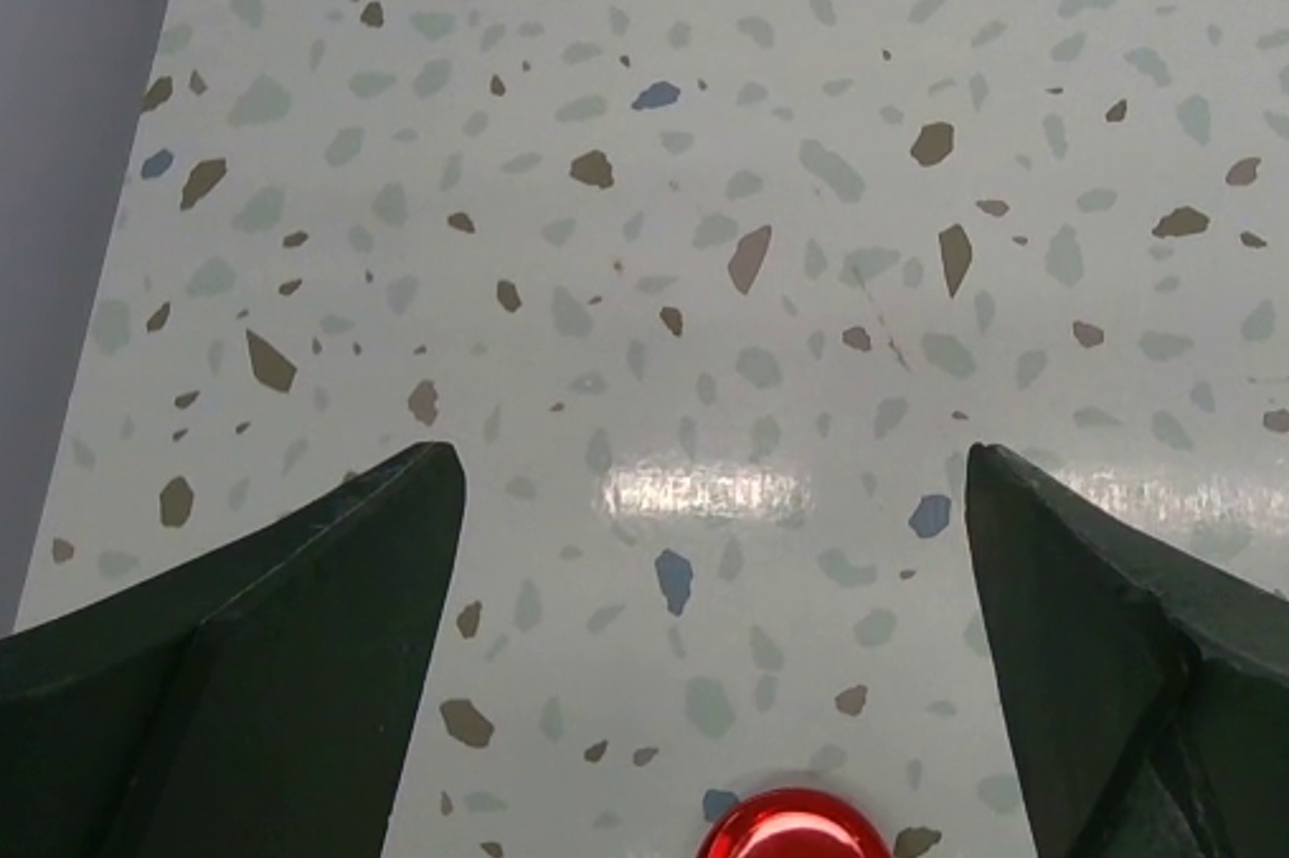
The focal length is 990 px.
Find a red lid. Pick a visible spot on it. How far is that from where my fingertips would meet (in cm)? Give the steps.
Where the fingertips would meet: at (710, 466), depth ≈ 14.8 cm
Red lid: at (790, 846), depth ≈ 29.0 cm
Forward = object depth − fingertip depth = 29.0 − 14.8 = 14.2 cm
Right of the fingertips ≈ 1.6 cm
Down from the fingertips ≈ 13.6 cm
Straight-line distance = √(forward² + right² + down²) = √(14.2² + 1.6² + 13.6²) = 19.7 cm
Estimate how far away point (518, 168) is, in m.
0.392
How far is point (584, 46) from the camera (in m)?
0.404
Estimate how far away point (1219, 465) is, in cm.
31.9
